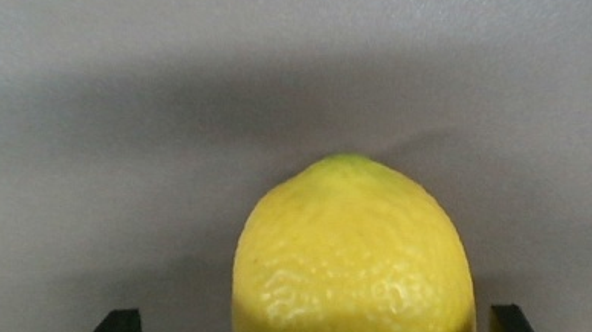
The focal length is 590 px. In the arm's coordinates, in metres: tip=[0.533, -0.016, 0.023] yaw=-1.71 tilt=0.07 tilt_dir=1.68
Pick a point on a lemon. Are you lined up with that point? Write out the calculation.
Lemon: at (353, 305)
Spot straight below the gripper: (317, 315)
Error right in the picture ~ 0.012 m
Error up in the picture ~ 0.018 m
Picture right, in the arm's axes = (cos(yaw), sin(yaw)) = (cos(-1.71), sin(-1.71)) = (-0.139, -0.990)
Picture up, in the arm's axes = (-sin(yaw), cos(yaw)) = (0.990, -0.139)
Move = error right * picture right + error up * picture up = 0.012 * (-0.139, -0.990) + 0.018 * (0.990, -0.139) = (0.016, -0.014) m
Goal = tip + move = (0.533, -0.016) + (0.016, -0.014) = (0.549, -0.030) m
Length of the move = sqrt(0.016**2 + (-0.014)**2) = 0.021 m
Lined up (within 0.02 m)? 0.021 >= 0.02, so no
